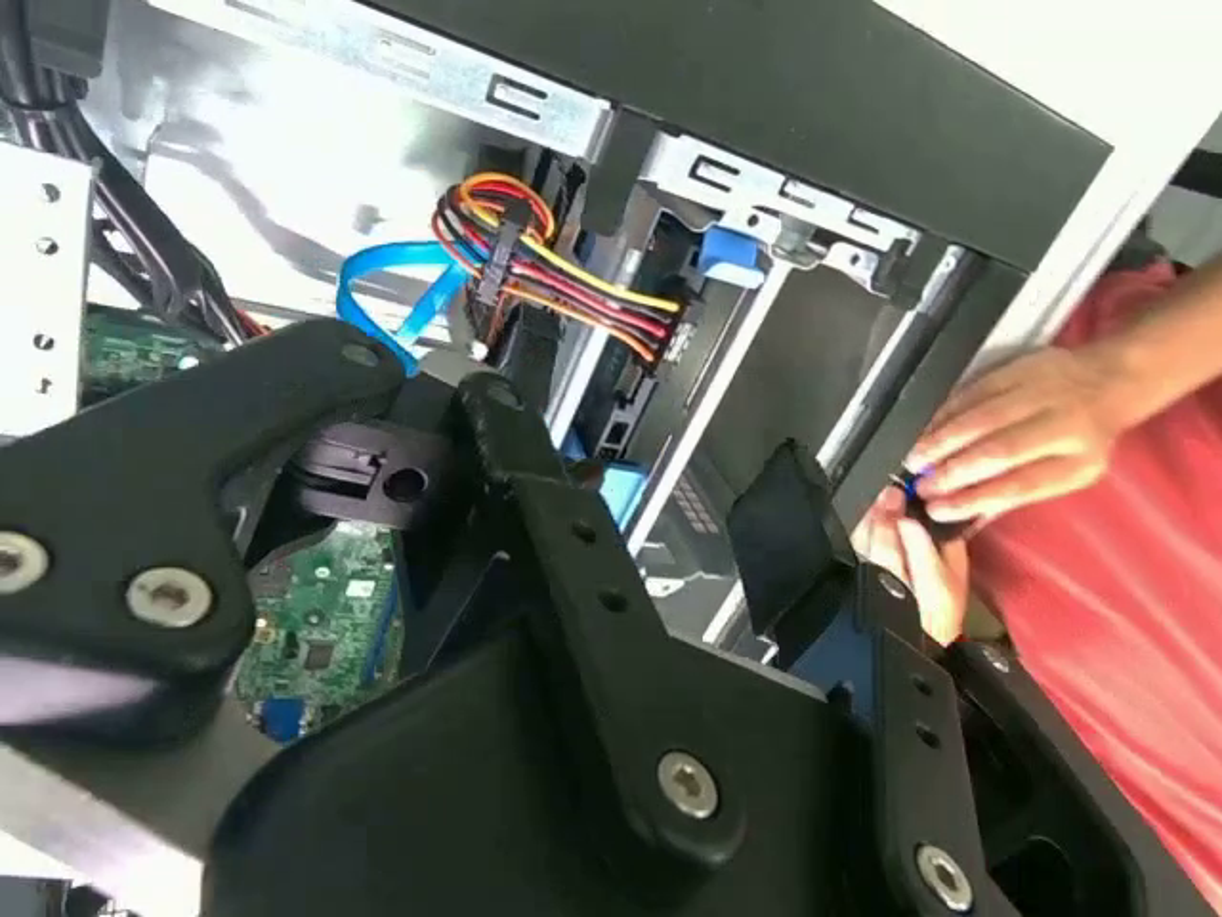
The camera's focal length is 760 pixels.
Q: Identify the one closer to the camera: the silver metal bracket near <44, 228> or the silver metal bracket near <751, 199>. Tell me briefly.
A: Closer: the silver metal bracket near <44, 228>
